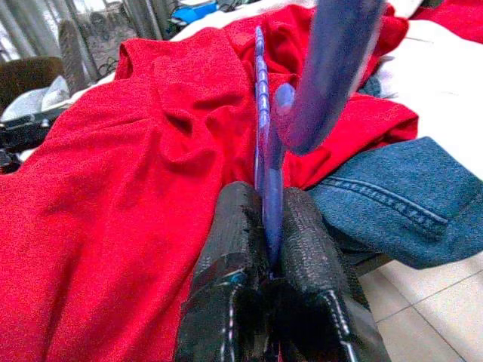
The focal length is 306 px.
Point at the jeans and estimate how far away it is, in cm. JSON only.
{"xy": [392, 204], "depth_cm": 16.6}
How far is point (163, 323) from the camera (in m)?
0.145
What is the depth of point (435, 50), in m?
0.309
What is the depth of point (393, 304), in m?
0.868
